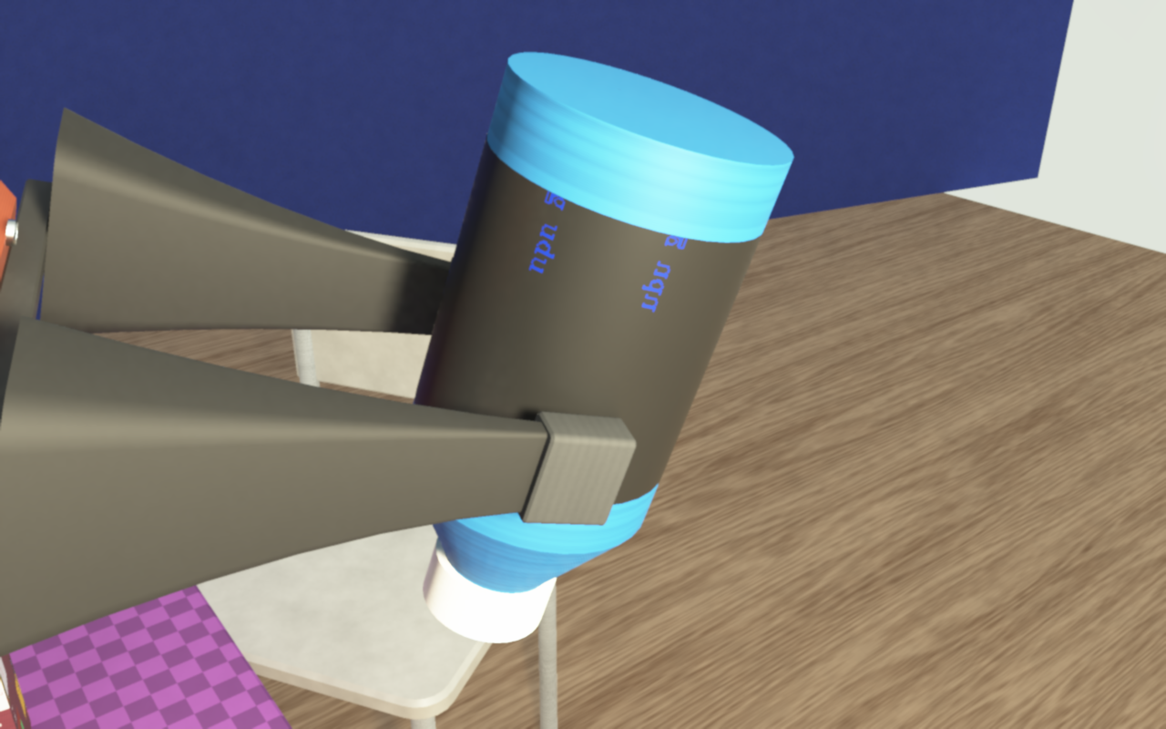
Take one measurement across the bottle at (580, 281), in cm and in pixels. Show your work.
Real size: about 13.0 cm
Opposite edges: (442, 621), (661, 83)
Size in pixels = sqrt((661 - 442)^2 + (621 - 83)^2) = 581 px
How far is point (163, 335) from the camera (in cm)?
314.1
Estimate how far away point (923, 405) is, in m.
2.76
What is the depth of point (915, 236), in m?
3.99
